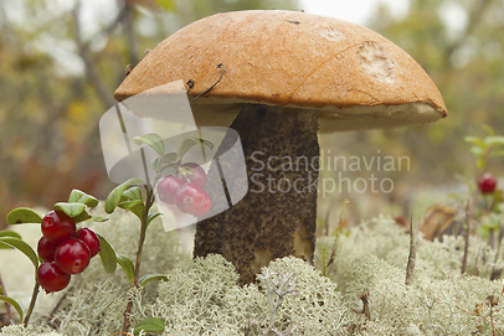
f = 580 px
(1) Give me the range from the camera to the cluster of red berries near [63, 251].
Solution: 16 cm
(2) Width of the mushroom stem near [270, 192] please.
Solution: 4 cm
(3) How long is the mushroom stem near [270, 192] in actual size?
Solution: 6 cm
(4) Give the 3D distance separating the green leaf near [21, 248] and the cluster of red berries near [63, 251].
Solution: 2 cm
